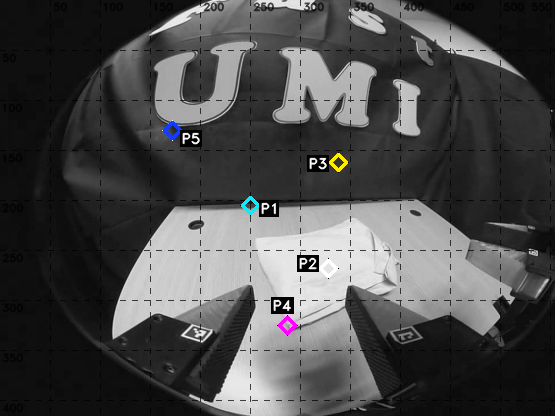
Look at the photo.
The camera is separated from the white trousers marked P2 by 34.4 cm.
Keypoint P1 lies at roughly 66.2 cm from the camera.
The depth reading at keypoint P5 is 43.6 cm.
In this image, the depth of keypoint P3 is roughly 56.1 cm.
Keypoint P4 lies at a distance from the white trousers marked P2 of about 15.4 cm.
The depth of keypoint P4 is 27.4 cm.
